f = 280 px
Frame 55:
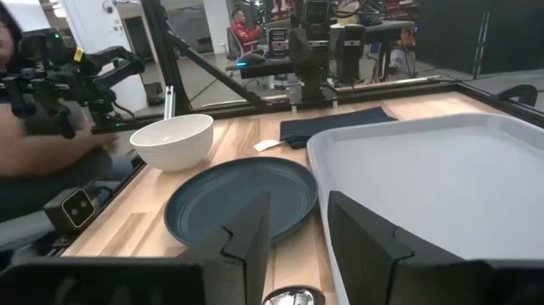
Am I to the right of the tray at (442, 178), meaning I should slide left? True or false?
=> false
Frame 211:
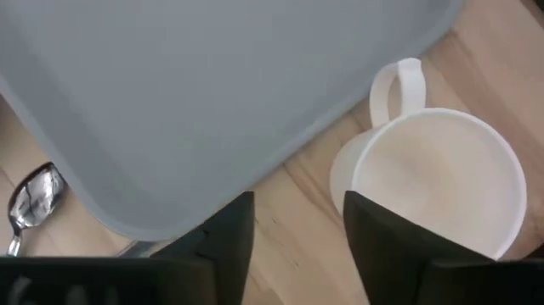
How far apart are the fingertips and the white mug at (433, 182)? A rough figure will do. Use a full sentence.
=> Measured from the fingertips, the white mug at (433, 182) is 170 mm away.
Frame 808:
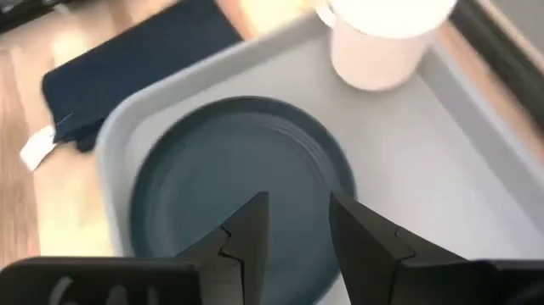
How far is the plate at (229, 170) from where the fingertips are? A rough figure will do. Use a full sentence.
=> The separation between the fingertips and the plate at (229, 170) measures 162 mm.
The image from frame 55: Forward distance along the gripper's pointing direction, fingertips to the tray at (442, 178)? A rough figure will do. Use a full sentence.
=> Counting only the direction the gripper points, the tray at (442, 178) is ahead of the jaw tips by 249 mm.
